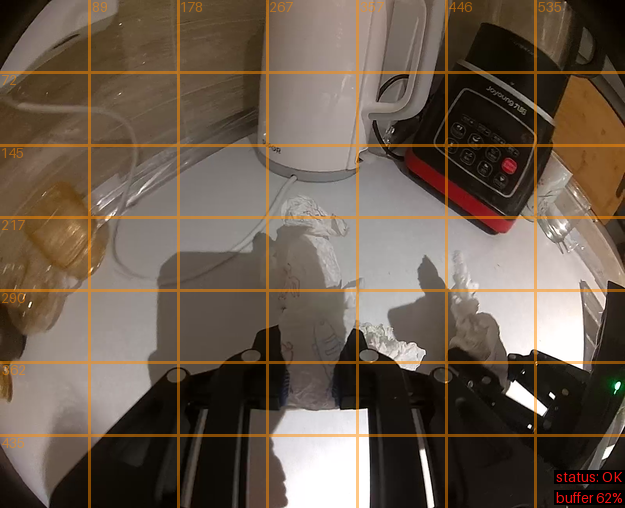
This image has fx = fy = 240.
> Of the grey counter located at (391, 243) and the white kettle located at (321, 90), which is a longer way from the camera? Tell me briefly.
Farther: the grey counter
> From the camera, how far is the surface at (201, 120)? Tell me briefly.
About 27.6 cm from the camera.
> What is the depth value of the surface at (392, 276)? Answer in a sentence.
It's 21.3 cm away.
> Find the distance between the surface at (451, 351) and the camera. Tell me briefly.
About 15.4 cm.
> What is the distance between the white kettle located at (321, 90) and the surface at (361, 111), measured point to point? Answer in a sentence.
I get 4.9 cm.
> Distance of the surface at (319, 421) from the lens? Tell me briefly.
13.8 cm or so.
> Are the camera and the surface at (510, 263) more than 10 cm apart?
Yes.
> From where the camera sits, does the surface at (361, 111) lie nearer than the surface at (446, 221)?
Yes.
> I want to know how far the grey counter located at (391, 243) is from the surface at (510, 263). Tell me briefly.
Best guess: 19.2 cm.
